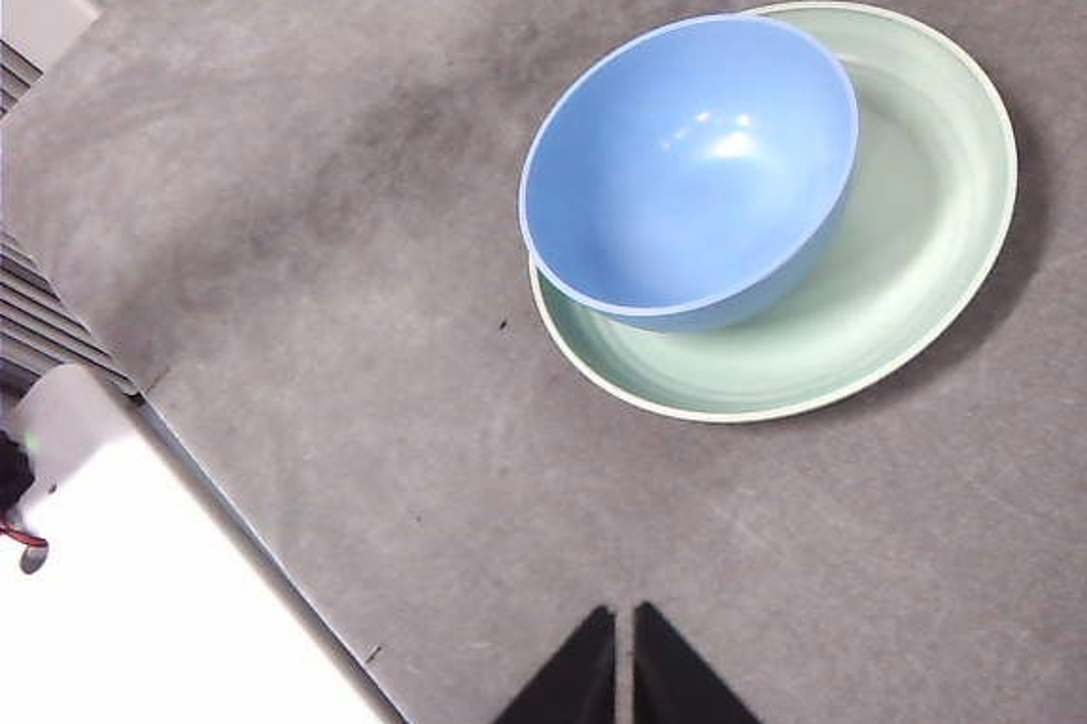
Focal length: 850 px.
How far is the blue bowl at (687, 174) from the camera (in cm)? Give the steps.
Actual size ≈ 13.4 cm
Edges: (630, 324), (747, 16)
Size in the image = √((747 − 630)² + (324 − 16)²) = 329 px
Distance from the camera = focal length × actual size ÷ size in the image = 850 × 13.4 ÷ 329 = 34.6 cm
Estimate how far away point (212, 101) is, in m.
0.547
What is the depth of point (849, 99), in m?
0.314
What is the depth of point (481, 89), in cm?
46.7
